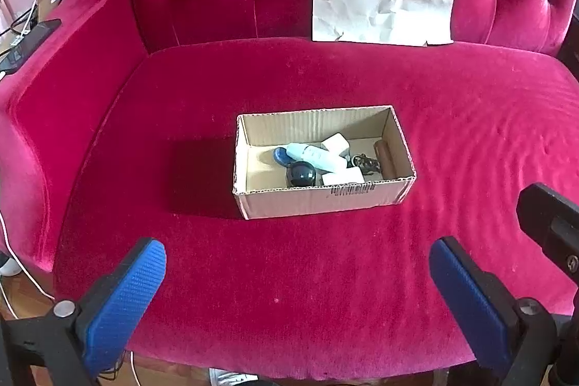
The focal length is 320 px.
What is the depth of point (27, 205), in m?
0.34
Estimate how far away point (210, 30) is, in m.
0.65
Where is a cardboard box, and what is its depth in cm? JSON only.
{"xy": [262, 193], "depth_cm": 35.4}
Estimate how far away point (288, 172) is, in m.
0.41
